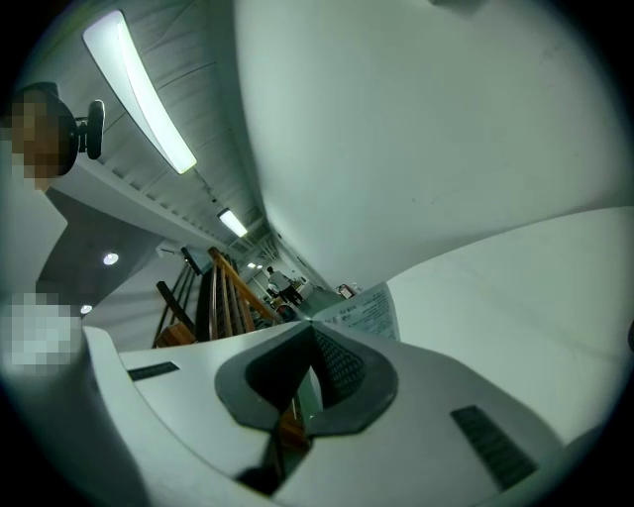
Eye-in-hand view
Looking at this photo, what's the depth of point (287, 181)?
120.7 centimeters
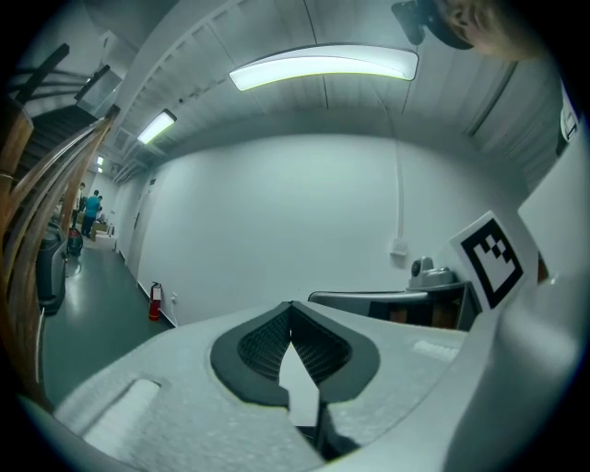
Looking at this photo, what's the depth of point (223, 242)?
107.8 centimeters
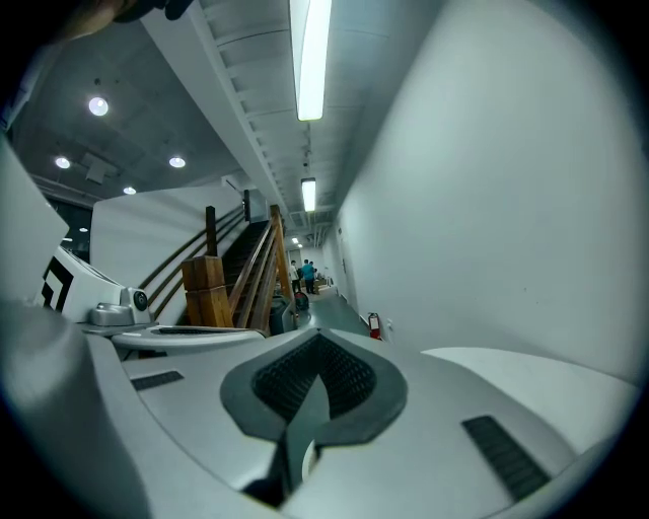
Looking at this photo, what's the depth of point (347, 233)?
297.6 centimeters
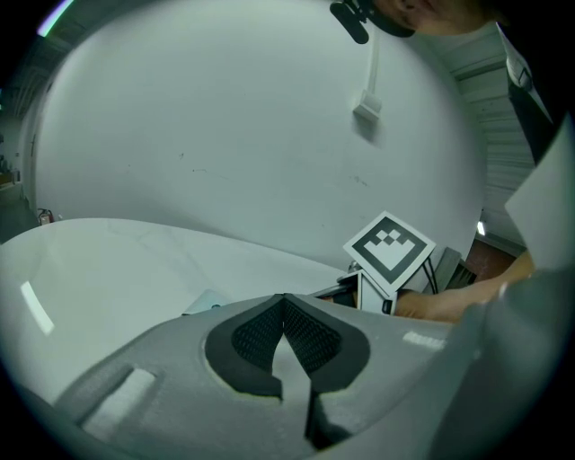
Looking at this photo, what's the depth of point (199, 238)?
35.8 centimeters
